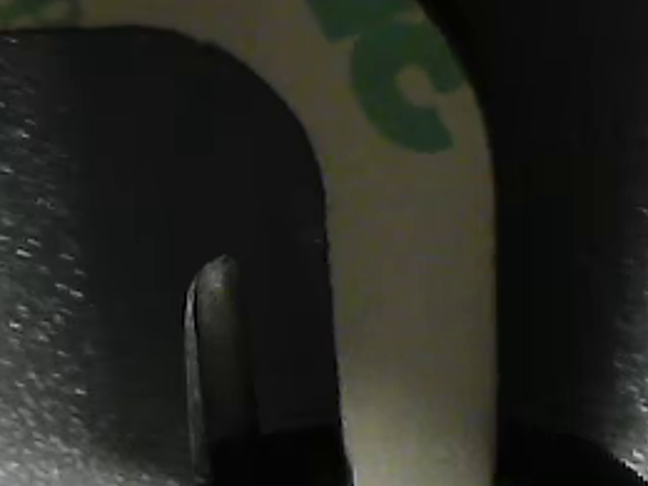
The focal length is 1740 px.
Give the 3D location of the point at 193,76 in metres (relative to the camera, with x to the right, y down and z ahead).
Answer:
(-0.008, -0.011, 0.110)

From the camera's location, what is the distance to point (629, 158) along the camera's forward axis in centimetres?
11.4

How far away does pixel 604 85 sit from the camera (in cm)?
11.1

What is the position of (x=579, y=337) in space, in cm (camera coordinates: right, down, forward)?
(1.8, 0.7, 12.3)

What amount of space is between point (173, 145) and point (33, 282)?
0.017 metres

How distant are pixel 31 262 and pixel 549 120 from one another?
3.8cm

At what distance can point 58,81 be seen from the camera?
0.364 feet

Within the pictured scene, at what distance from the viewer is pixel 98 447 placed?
0.430 ft

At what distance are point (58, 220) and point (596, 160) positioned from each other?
0.037m

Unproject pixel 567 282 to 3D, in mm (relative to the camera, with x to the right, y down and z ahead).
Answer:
(17, 3, 120)

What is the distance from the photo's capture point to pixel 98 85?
0.111 metres

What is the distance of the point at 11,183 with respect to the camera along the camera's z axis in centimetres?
11.7

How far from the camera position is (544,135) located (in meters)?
0.114

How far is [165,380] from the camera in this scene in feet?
0.416

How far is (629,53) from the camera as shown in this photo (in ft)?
0.360
